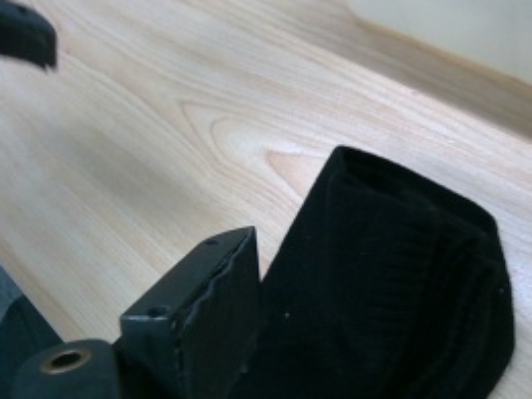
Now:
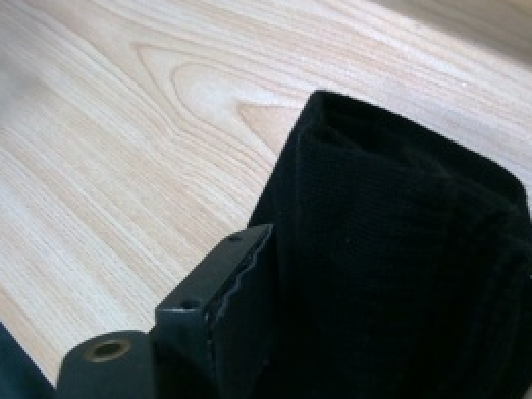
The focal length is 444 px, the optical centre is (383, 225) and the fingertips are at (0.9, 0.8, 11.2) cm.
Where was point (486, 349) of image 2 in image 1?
[464, 344]
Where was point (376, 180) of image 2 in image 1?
[382, 212]
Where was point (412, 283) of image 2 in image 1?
[408, 290]
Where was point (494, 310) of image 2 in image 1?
[469, 311]
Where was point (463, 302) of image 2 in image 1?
[447, 307]
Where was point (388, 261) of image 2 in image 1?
[389, 272]
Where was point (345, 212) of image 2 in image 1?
[358, 236]
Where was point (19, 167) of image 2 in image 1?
[75, 201]
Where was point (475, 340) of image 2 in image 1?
[456, 337]
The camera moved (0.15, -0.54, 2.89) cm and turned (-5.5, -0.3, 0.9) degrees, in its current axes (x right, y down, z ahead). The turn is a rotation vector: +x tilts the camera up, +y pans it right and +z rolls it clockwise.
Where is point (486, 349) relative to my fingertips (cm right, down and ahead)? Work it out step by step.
Same point in image 1: (464, 344)
Lens distortion: small
Corrected for the turn = (464, 344) rotated by (5.5, 0.3, -0.9) degrees = (466, 298)
Parallax in y = 298 - 349 = -51 px
Pixels from centre = 298 - 225 = 73 px
Depth = (focal length * move down - pixels from centre * move ahead) / parallax = (444 * (-0.54) - 73 * 2.89) / (-51) = (-239.76 - 210.97) / (-51) = -450.73 / (-51) = 8.8 cm
Right of the camera = (x - centre x) * depth / focal length = (486 - 383) * 8.8 / 444 = 2.0 cm
Down from the camera = (y - centre y) * depth / focal length = (349 - 225) * 8.8 / 444 = 2.5 cm
Offset = (right, down, depth) - fingertips = (2.0, 2.5, 8.8) - (0.9, 0.8, 11.2) = (1.1, 1.7, -2.4) cm
Between the fingers? maybe
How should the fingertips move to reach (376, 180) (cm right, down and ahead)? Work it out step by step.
Same point in image 1: (382, 212)
Lens distortion: small, but the point shifts too little to triangulate reliably
Estimated depth: about 8.1 cm
Right of the camera = (x - centre x) * depth / focal length = (376 - 383) * 8.1 / 444 = -0.1 cm
Down from the camera = (y - centre y) * depth / focal length = (180 - 225) * 8.1 / 444 = -0.8 cm
Offset = (right, down, depth) - fingertips = (-0.1, -0.8, 8.1) - (0.9, 0.8, 11.2) = (-1.0, -1.6, -3.1) cm
Between the fingers? no
